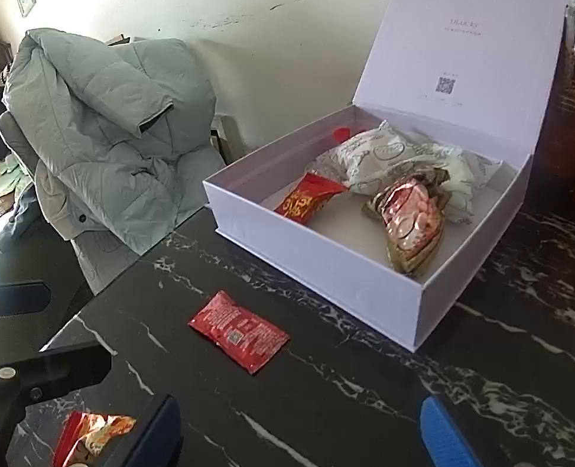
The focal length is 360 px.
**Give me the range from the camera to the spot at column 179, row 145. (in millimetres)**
~878 mm.

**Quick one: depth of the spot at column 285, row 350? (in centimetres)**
~23.8 cm.

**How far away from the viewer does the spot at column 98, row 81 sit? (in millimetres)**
~686 mm.

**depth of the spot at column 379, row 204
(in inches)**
~11.4 in.

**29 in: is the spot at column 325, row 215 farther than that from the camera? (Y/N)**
N.

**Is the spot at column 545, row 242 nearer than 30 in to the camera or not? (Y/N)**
Y.

